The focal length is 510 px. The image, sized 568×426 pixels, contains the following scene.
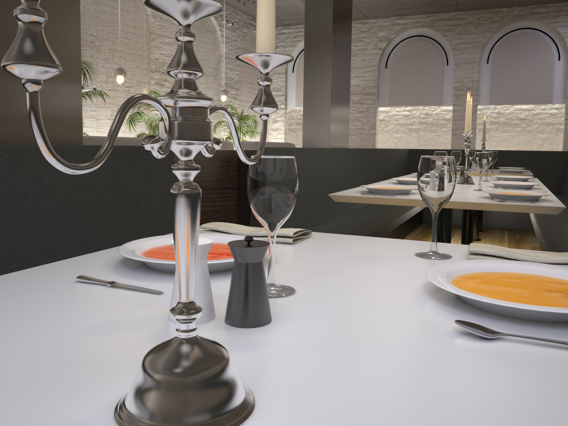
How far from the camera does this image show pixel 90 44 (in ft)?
22.7

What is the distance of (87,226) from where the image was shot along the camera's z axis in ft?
5.64

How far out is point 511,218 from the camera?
6.57 meters

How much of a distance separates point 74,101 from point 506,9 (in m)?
10.3

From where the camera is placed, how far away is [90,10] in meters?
6.87

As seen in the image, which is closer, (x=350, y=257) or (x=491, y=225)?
(x=350, y=257)

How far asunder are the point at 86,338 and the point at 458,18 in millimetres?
11436

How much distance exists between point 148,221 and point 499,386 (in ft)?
5.42

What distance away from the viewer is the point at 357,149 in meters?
4.77

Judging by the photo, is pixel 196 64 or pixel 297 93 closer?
pixel 196 64

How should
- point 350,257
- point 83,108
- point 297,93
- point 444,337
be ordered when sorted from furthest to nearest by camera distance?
point 297,93 > point 83,108 > point 350,257 > point 444,337

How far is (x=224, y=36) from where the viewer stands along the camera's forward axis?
30.8 ft

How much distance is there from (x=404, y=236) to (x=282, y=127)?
7.14 metres

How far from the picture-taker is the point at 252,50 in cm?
1123

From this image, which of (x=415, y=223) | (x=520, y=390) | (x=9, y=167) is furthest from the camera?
(x=415, y=223)

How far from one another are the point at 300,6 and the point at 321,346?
1063 cm

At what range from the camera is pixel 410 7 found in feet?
33.6

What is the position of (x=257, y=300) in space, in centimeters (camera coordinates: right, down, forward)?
(-4, 12, 71)

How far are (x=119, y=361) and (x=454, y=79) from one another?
36.8 ft

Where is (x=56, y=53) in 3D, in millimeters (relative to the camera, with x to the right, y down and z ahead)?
(-944, -664, 2111)

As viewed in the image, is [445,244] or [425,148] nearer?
[445,244]

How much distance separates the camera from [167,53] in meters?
8.48

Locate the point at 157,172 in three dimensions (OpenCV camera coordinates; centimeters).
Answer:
(-51, -16, 206)
